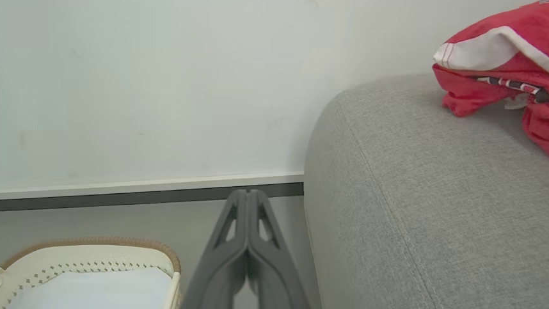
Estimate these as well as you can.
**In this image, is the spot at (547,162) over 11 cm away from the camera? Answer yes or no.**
yes

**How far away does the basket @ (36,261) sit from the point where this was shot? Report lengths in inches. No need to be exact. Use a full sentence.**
The camera sees the basket @ (36,261) at a depth of 19 in.

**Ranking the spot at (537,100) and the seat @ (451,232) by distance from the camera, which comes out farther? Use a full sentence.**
Of the spot at (537,100) and the seat @ (451,232), the more distant from the viewpoint is the spot at (537,100).

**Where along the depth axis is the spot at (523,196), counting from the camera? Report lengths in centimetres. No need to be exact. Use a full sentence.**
Relative to the camera, the spot at (523,196) sits at a depth of 24 cm.

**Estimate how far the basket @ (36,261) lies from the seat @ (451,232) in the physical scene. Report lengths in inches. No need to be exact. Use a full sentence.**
The direct distance between the seat @ (451,232) and the basket @ (36,261) works out to 23 in.

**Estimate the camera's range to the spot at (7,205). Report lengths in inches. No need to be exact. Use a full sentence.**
The spot at (7,205) appears at a camera distance of 29 in.

